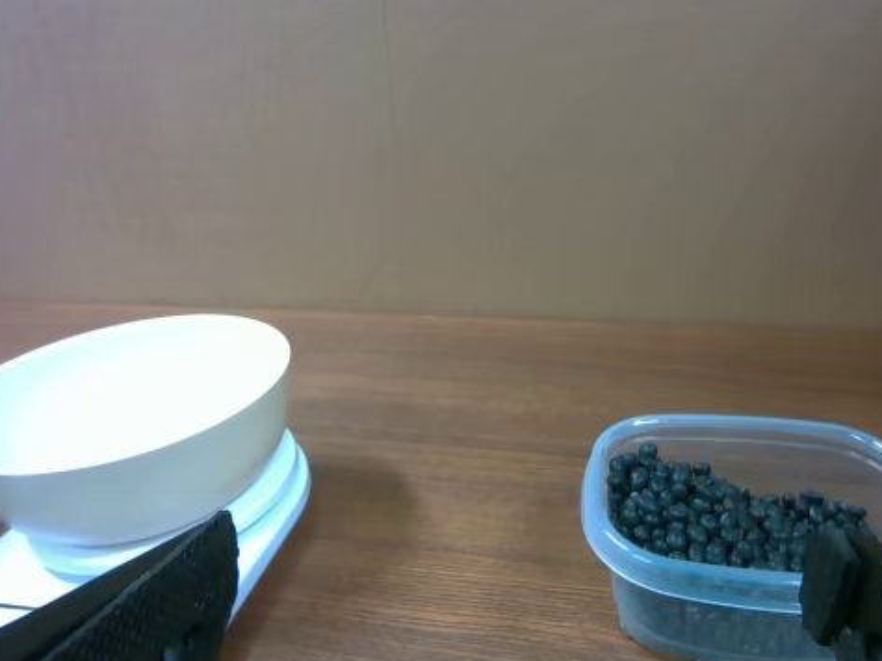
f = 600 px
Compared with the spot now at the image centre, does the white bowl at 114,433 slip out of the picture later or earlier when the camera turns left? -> later
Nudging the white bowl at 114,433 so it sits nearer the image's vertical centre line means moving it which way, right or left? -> right
